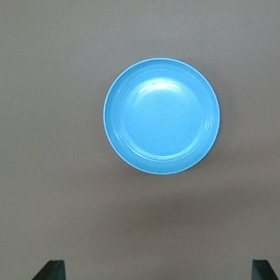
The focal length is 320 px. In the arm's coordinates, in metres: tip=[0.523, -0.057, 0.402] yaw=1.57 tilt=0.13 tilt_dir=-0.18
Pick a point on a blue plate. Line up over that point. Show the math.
Blue plate: at (161, 117)
Where the gripper would land: (178, 134)
Offset right in the picture: about -0.030 m
Offset up in the picture: about 0.031 m
Picture right, in the arm's axes = (cos(yaw), sin(yaw)) = (cos(1.57), sin(1.57)) = (0.001, 1.000)
Picture up, in the arm's axes = (-sin(yaw), cos(yaw)) = (-1.000, 0.001)
Move = offset right * picture right + offset up * picture up = -0.030 * (0.001, 1.000) + 0.031 * (-1.000, 0.001) = (-0.031, -0.030) m
Goal = tip + move = (0.523, -0.057) + (-0.031, -0.030) = (0.492, -0.087) m
Length of the move = sqrt((-0.031)^2 + (-0.030)^2) = 0.043 m
Lined up to begin with (within 0.02 m)? 0.043 >= 0.02, so no
